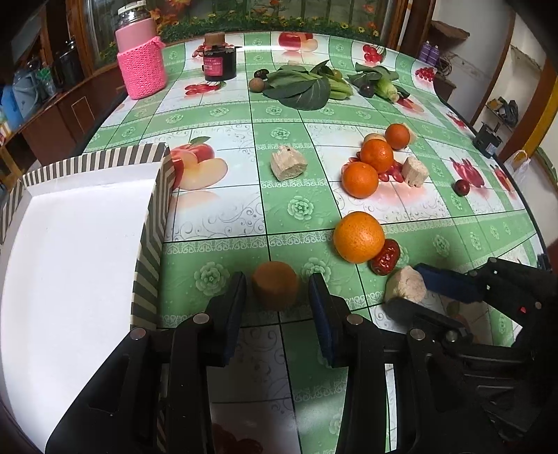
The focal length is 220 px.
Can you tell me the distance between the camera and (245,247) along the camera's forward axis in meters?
0.142

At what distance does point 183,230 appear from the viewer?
0.145 m

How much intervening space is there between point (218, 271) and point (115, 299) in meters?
0.077

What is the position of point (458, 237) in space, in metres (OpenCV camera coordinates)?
(0.184, 0.009, 0.159)

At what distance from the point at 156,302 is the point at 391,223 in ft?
0.601

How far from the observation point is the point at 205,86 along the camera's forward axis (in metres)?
0.281

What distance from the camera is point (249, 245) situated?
0.143 meters

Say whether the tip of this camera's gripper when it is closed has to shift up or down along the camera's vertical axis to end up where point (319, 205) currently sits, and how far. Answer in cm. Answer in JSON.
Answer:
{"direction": "up", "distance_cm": 5.3}

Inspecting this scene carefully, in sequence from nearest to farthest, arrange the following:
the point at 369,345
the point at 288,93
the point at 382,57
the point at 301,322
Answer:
the point at 369,345
the point at 301,322
the point at 288,93
the point at 382,57

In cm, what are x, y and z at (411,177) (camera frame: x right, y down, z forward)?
(13.4, -5.1, 18.0)

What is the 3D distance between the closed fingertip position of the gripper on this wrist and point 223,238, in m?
0.048

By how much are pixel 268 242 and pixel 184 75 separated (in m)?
0.400

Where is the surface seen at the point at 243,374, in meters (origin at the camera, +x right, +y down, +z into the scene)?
(-0.018, 0.081, 0.099)

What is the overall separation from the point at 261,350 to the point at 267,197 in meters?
0.109

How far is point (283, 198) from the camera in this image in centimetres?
16.5

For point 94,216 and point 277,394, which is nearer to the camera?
point 277,394

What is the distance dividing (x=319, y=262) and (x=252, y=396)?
94 mm

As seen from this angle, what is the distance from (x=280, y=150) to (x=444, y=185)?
201mm

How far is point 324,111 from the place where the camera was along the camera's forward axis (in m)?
0.245

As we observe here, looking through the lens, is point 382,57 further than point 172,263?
Yes

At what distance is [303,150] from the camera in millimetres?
198

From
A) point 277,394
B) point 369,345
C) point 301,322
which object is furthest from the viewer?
point 301,322

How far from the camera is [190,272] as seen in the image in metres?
0.130

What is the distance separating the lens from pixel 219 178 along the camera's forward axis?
0.173 meters

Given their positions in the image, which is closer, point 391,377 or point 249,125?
point 391,377

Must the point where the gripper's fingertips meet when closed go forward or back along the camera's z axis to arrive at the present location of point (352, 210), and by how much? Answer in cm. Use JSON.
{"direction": "forward", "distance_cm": 3.3}

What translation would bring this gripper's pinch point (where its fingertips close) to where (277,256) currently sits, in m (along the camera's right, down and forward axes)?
(0.001, -0.016, 0.010)
